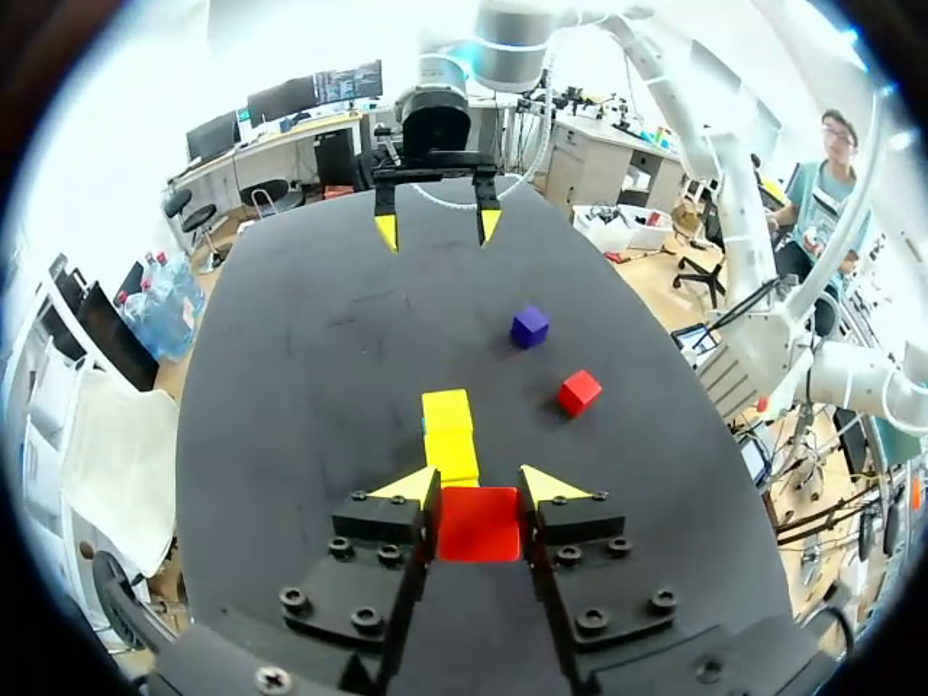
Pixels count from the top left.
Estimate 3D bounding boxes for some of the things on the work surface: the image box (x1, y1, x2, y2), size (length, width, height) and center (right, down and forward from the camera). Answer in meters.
- purple cube: [510, 306, 550, 349], [0.036, 0.034, 0.031], [0.074, -0.020, 0.344] m

